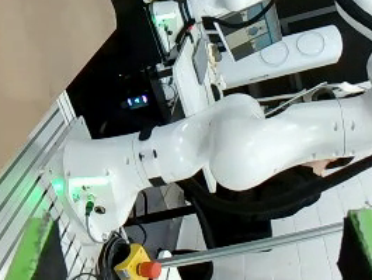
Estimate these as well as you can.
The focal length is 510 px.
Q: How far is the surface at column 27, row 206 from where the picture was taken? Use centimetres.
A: 82.5 cm.
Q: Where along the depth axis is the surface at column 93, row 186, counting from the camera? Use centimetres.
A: 94.5 cm.
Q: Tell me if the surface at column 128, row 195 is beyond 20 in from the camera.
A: Yes.
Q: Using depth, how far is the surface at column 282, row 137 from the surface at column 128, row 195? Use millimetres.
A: 327 mm.
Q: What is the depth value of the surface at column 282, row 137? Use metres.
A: 0.847 m.
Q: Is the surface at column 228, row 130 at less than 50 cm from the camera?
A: No.
